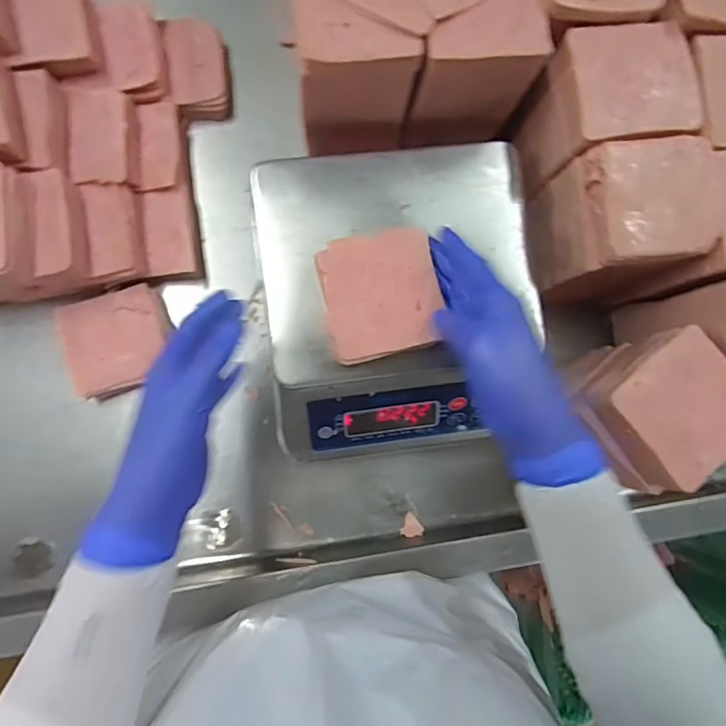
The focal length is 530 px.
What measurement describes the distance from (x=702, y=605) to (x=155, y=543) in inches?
38.41

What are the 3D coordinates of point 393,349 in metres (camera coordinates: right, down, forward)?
(0.023, -0.010, 0.396)

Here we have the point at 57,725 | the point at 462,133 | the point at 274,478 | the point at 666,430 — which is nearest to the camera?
the point at 57,725

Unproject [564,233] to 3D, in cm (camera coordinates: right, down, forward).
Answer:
(16.9, -10.9, 44.2)

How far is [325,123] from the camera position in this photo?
1.518 feet

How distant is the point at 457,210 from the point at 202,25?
347 mm

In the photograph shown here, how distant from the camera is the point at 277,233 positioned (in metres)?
0.43

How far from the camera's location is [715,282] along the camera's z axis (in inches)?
16.03

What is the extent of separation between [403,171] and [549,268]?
15.9 centimetres

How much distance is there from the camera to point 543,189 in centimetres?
47.0

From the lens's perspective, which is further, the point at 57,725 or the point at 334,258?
the point at 334,258

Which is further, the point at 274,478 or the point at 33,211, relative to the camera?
the point at 274,478

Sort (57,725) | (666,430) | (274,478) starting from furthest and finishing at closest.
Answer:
(274,478) > (666,430) > (57,725)

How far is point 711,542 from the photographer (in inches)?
35.92

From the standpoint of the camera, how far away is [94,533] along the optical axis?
31.4cm

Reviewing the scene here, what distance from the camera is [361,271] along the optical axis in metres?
0.40

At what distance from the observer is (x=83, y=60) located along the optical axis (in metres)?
0.47

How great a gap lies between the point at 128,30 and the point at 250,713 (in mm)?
566

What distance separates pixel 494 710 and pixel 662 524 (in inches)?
12.67

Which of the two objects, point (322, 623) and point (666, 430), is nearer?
point (322, 623)

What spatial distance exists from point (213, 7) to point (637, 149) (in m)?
0.52

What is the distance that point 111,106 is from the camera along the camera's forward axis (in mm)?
485

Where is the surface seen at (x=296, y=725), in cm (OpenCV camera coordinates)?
(-3.2, 17.1, 24.8)
